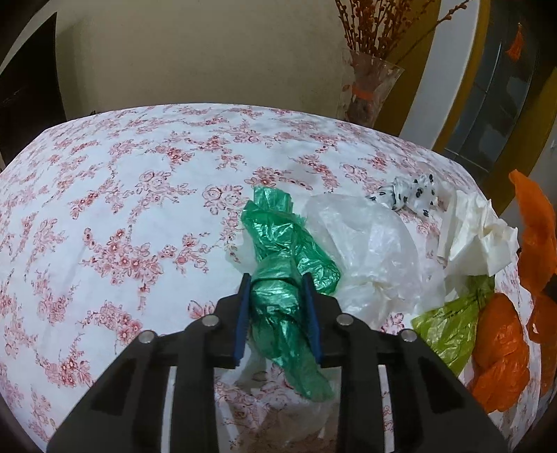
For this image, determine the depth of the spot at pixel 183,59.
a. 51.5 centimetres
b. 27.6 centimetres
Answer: a
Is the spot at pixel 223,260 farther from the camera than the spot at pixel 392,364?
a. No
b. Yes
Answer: b
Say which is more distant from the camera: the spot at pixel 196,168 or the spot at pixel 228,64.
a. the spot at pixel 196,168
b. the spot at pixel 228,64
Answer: b
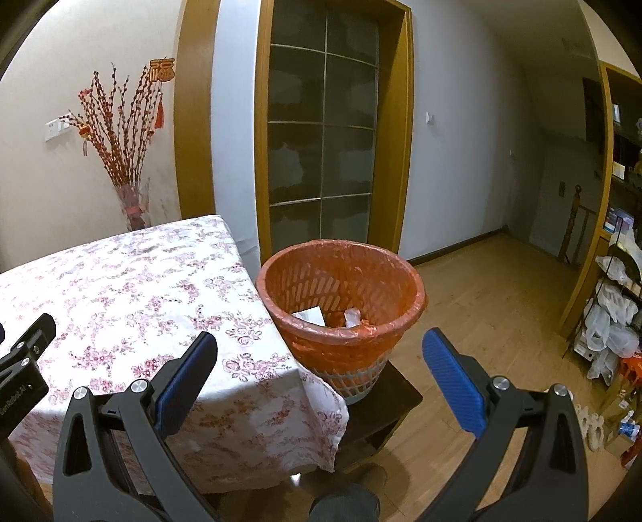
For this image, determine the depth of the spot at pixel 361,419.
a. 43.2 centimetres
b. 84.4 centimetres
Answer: a
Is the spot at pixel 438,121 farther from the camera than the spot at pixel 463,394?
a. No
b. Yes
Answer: b
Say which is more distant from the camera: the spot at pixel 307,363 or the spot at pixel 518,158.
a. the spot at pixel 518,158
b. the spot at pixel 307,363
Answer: a
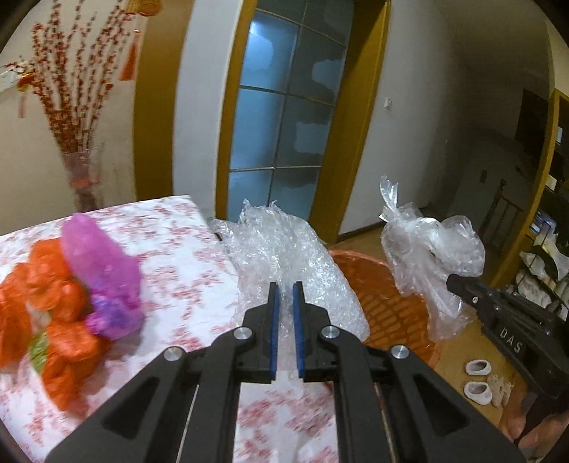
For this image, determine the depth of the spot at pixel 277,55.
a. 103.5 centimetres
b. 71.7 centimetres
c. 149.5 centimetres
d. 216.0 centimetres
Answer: a
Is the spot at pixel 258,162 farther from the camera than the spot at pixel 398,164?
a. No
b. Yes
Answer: a
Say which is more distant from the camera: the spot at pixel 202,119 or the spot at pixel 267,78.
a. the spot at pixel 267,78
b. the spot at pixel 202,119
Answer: a
